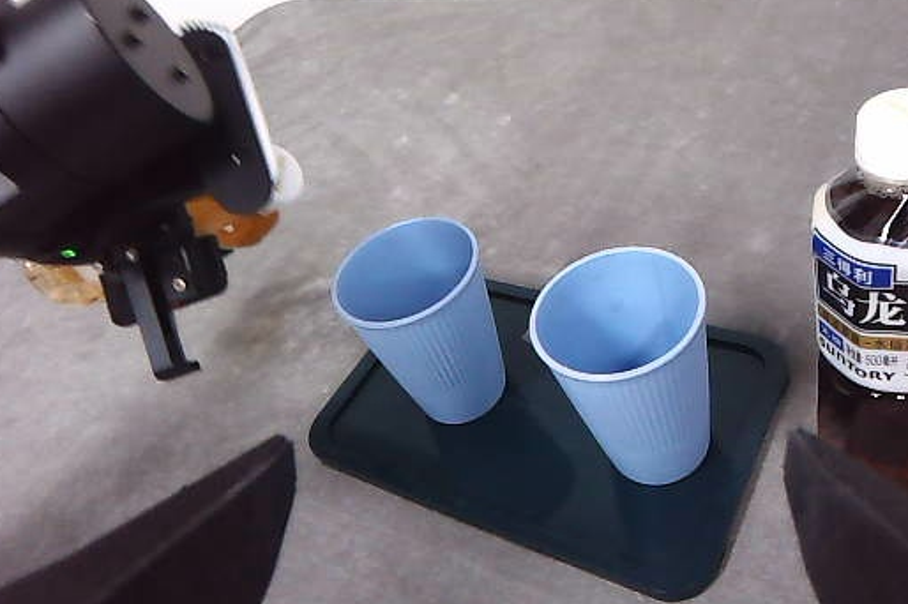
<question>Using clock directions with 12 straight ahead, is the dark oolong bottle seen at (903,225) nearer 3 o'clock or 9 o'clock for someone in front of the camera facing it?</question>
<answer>9 o'clock</answer>
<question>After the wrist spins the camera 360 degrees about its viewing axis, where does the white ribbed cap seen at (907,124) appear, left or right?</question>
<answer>right</answer>
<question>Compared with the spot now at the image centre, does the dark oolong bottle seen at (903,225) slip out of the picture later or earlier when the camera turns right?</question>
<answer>later</answer>
